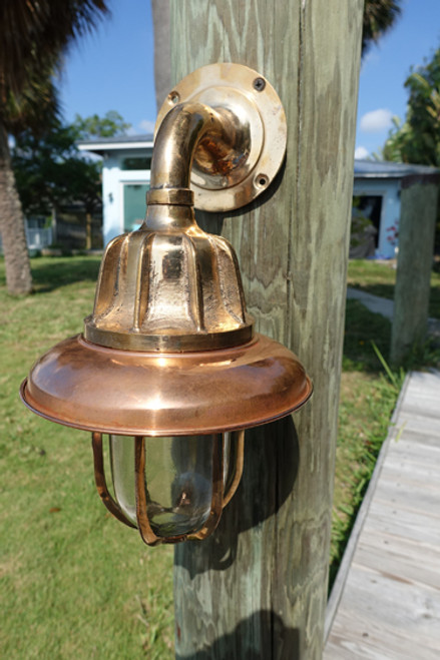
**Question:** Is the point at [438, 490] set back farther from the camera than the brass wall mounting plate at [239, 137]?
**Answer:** Yes

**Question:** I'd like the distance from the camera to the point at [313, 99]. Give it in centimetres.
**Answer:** Roughly 61.5 centimetres

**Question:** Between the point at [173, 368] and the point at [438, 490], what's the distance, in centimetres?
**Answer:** Roughly 51.1 centimetres

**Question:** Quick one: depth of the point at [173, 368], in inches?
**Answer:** Roughly 22.0 inches

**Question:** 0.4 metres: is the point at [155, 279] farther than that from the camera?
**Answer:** Yes

